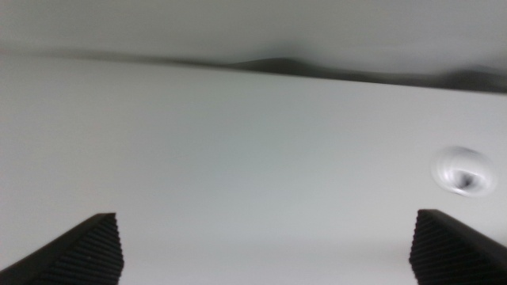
From the end effector fingertips to the round fitting near (x=464, y=171) it is 36 cm.
